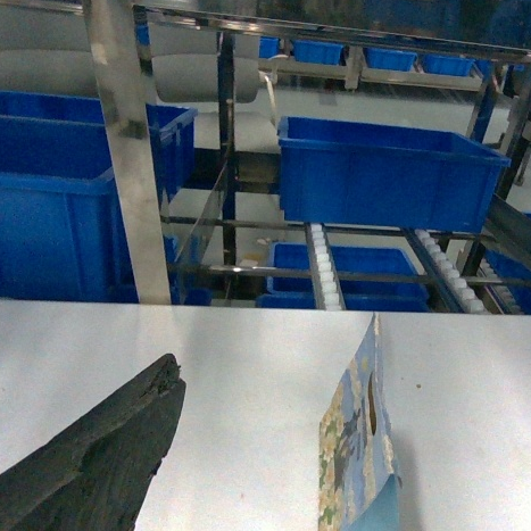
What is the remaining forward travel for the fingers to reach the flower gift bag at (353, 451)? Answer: 14 centimeters
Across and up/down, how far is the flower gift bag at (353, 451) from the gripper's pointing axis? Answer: 1 centimeter right, then 21 centimeters down
